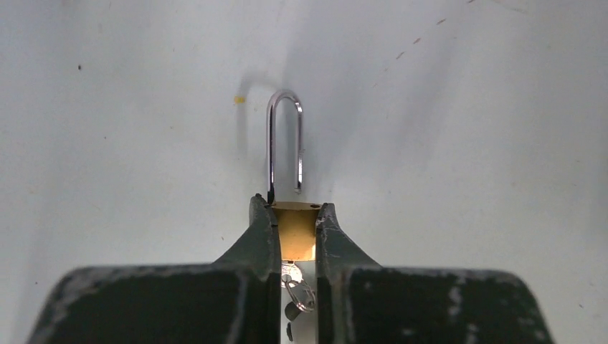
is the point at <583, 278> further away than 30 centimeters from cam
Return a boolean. false
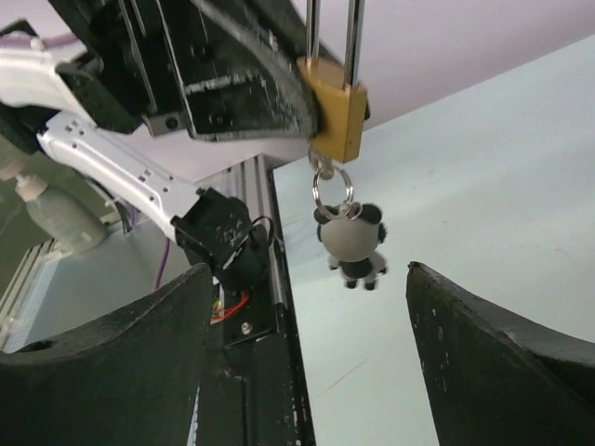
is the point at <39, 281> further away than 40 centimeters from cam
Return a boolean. true
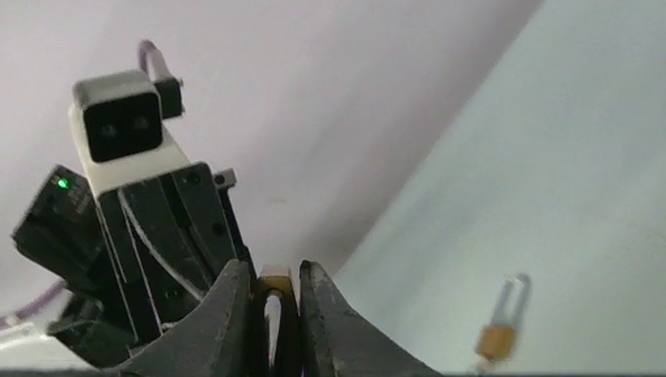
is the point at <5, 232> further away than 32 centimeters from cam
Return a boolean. true
